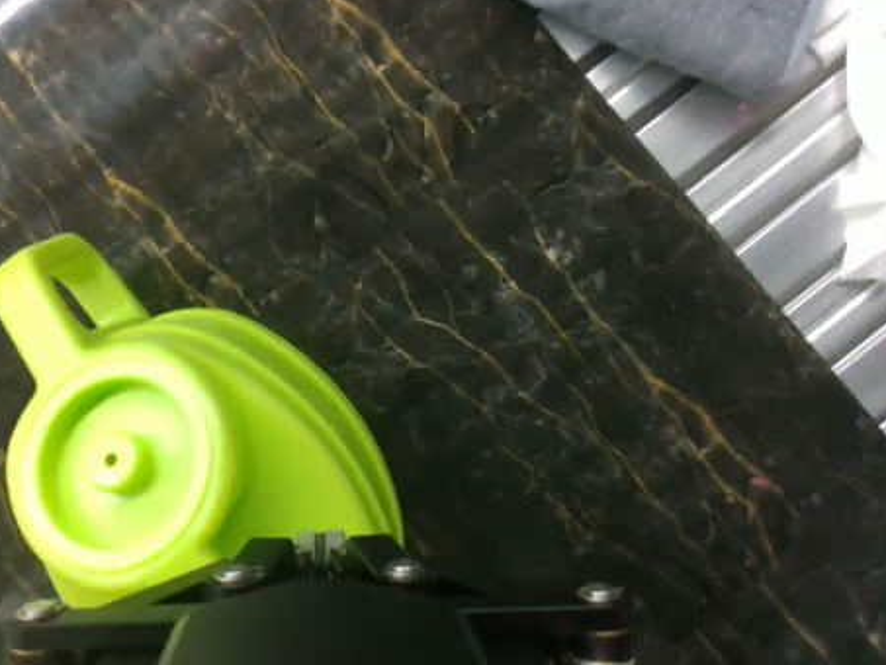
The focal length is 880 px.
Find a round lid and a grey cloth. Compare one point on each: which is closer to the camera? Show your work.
Round lid: at (120, 456), depth ≈ 29.8 cm
Grey cloth: at (710, 16), depth ≈ 43.2 cm
Compare the depths: 29.8 < 43.2
Closer to the camera: round lid
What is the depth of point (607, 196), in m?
0.46
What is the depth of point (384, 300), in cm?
46.2
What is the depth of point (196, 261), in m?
0.46
